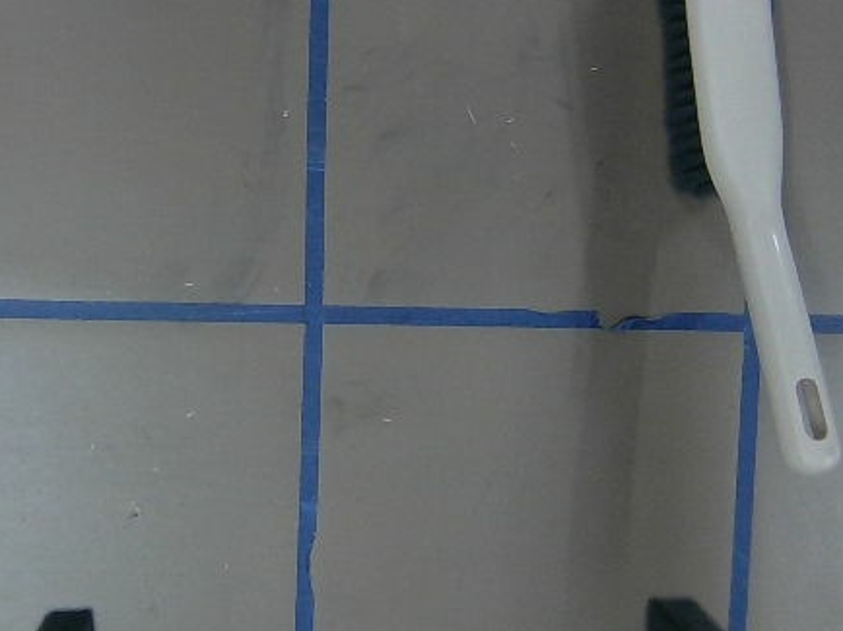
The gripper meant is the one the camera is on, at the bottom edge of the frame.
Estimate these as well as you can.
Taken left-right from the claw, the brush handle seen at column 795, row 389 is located twenty-one centimetres to the right.
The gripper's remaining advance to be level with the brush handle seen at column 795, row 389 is twenty-five centimetres.
